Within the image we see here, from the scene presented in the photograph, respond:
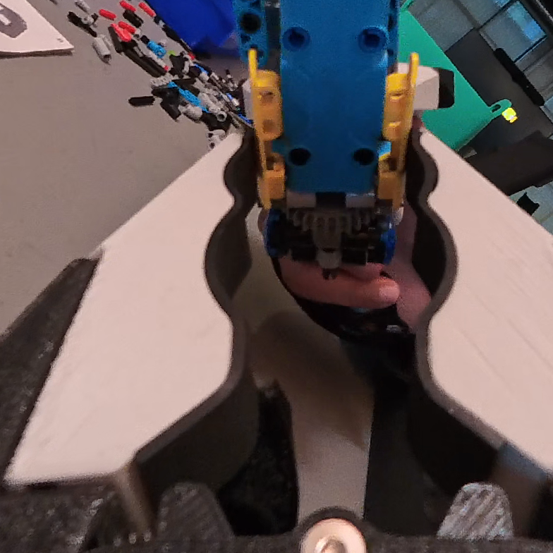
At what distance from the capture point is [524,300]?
82 mm

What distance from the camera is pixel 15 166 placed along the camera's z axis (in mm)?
249

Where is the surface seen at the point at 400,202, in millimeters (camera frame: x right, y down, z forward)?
(32, -20, 141)

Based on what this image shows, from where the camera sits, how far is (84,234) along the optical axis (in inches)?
10.13

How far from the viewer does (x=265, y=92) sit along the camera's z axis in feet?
0.404

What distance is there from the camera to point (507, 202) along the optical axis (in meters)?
0.100

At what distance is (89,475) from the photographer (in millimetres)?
69

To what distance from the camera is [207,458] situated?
0.248 feet

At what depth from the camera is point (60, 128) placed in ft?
0.963

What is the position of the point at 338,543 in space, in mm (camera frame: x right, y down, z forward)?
(6, 24, 58)

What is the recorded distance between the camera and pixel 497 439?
6.7 centimetres
